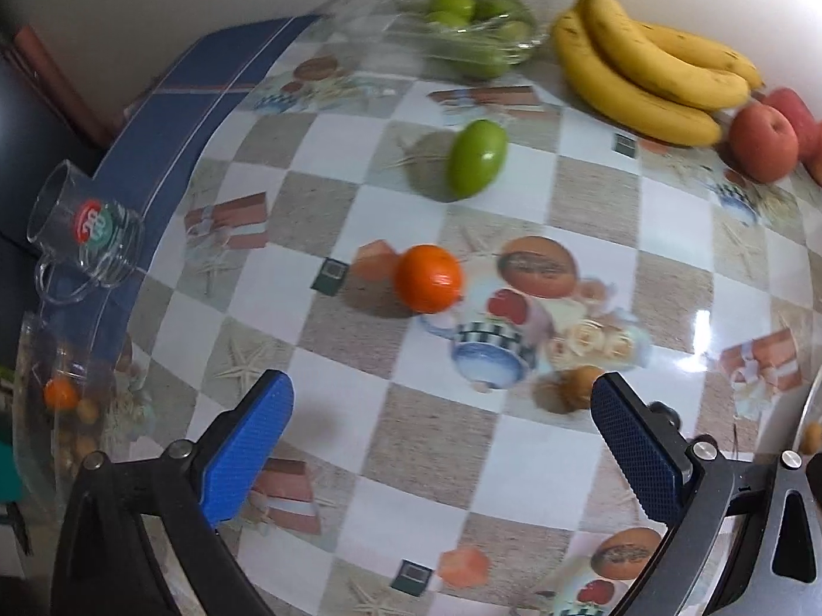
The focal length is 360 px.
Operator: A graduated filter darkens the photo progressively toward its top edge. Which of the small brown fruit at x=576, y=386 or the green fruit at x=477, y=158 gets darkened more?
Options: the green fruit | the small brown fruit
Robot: the green fruit
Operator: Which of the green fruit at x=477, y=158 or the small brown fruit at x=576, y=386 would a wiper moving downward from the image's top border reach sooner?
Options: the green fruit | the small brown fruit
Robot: the green fruit
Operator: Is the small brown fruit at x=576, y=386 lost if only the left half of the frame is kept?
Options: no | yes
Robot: yes
